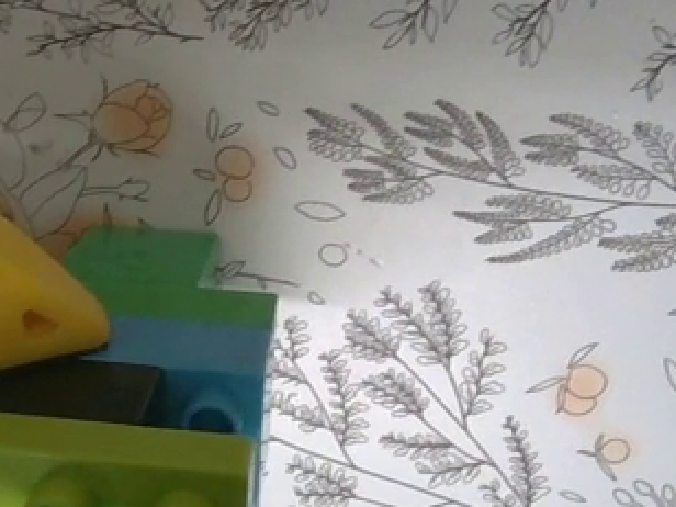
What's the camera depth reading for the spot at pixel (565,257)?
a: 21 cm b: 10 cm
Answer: a
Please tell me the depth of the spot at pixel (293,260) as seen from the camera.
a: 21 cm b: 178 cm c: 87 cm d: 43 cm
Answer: a
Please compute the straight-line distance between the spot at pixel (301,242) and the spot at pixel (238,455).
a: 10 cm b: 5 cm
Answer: a
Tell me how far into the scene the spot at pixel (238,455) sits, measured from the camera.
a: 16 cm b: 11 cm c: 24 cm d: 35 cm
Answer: b
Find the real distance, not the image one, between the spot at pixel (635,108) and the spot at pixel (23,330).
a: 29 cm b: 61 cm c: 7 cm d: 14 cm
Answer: d
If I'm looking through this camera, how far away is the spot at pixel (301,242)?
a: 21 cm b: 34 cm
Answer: a
